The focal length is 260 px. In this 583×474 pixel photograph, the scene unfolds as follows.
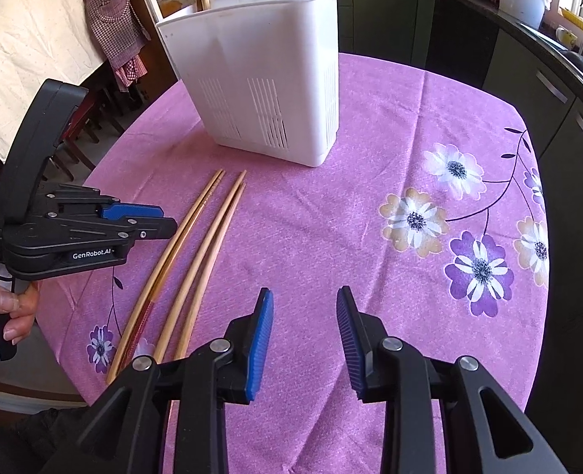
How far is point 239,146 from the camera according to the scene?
0.257 metres

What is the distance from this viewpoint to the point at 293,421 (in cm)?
14.5

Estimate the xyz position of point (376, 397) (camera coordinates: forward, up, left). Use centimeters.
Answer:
(6.5, -4.9, -2.5)

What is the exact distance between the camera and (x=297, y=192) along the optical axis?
0.228m

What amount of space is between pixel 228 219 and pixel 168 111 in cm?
25.7

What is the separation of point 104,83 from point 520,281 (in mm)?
2560

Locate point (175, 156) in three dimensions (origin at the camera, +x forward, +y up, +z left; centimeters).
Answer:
(28.0, 9.6, 14.1)

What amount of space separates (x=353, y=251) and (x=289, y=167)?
10.4 centimetres

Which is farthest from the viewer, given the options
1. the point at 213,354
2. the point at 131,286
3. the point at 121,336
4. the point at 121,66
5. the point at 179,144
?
the point at 121,66

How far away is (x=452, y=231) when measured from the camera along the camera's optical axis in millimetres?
189

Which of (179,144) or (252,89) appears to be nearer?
(252,89)

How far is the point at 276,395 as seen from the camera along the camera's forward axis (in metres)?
0.156

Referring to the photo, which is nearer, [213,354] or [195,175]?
[213,354]

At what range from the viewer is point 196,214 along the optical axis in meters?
0.230

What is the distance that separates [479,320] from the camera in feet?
0.502

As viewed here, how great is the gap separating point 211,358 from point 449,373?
7.7 cm

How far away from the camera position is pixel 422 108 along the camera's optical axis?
0.864 ft

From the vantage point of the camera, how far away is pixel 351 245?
0.650ft

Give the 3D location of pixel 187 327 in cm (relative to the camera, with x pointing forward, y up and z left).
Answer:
(18.2, -7.0, 8.1)

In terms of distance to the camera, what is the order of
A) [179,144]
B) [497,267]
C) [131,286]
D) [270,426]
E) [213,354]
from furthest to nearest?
[179,144]
[131,286]
[497,267]
[270,426]
[213,354]

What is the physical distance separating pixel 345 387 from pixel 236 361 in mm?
114

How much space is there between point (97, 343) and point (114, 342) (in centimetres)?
2.9
